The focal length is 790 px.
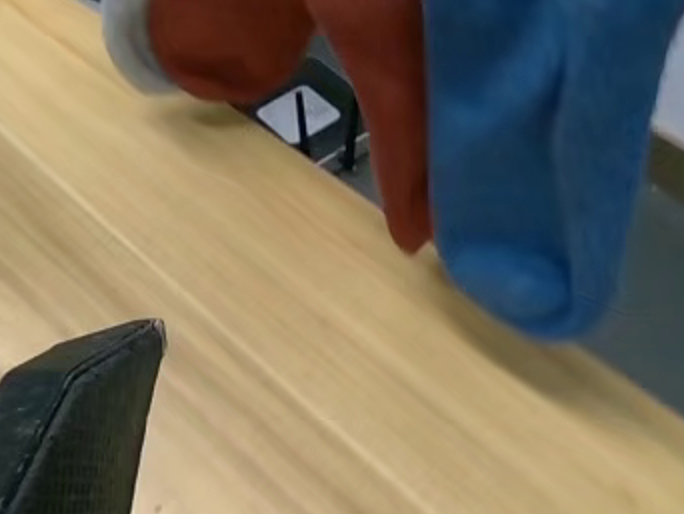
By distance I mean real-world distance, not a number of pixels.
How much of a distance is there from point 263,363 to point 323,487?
0.193 ft

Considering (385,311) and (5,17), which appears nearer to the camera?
(385,311)

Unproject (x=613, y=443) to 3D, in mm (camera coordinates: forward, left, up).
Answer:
(300, -106, -73)

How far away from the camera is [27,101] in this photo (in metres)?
0.425

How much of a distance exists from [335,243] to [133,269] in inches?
3.61

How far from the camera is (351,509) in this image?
0.286 metres

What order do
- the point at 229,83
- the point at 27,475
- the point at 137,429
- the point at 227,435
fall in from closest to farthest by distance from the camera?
the point at 27,475 → the point at 137,429 → the point at 227,435 → the point at 229,83

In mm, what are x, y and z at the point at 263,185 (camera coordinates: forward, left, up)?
(382, 39, 35)

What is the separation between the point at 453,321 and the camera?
0.333 m

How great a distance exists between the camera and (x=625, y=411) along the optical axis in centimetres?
30.7

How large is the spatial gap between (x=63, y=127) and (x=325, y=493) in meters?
0.241

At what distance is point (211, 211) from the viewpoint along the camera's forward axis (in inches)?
14.65

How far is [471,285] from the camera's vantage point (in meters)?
0.330

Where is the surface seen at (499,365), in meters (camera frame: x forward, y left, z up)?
(0.321, -0.065, -0.045)

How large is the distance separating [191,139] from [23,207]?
8.7 cm

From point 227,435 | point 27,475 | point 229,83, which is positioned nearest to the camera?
point 27,475

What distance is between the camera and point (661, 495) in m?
0.287

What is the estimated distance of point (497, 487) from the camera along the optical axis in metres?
0.290

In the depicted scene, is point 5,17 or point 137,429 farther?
point 5,17

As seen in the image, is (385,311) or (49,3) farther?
(49,3)

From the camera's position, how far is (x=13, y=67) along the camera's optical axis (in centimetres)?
44.5

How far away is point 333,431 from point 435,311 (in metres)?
0.070

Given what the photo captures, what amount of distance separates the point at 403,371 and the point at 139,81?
0.718 ft
